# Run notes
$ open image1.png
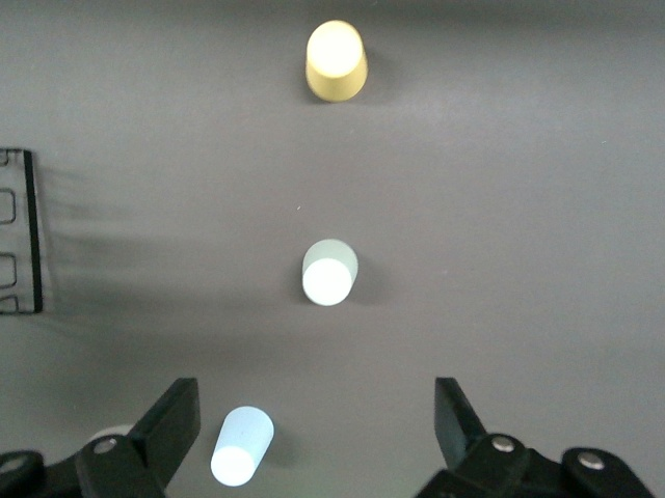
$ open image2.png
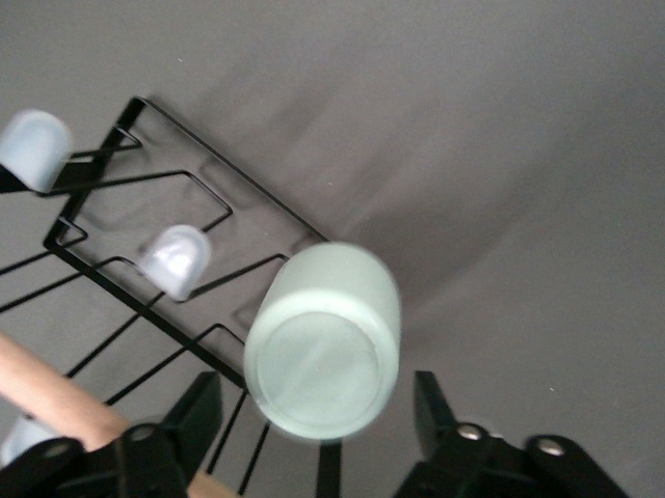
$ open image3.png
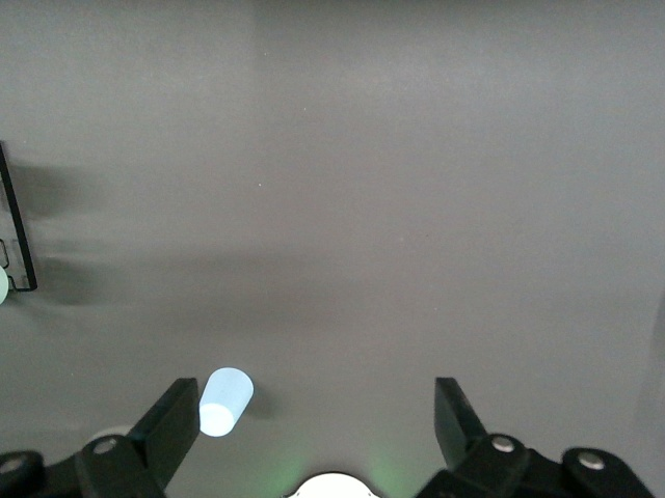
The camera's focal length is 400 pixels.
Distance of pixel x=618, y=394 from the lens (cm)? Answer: Somewhere near 65 cm.
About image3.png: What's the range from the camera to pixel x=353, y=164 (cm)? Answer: It's roughly 56 cm from the lens.
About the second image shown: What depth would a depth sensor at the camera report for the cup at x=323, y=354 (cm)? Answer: About 14 cm.
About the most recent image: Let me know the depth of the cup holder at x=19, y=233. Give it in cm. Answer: 60 cm.
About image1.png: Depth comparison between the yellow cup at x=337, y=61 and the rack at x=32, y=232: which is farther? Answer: The rack is farther.
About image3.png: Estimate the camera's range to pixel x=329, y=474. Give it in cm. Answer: The camera is 70 cm from pixel x=329, y=474.
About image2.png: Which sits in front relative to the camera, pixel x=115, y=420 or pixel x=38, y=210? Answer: Pixel x=115, y=420 is nearer.
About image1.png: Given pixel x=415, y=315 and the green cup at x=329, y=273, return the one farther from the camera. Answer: Farther: pixel x=415, y=315
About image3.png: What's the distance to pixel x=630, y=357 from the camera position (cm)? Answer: Estimated at 63 cm.
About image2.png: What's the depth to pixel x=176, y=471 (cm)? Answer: Roughly 9 cm from the viewpoint.
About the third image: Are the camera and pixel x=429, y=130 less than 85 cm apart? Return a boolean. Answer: True
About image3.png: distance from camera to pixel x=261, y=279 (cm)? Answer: That's 61 cm.
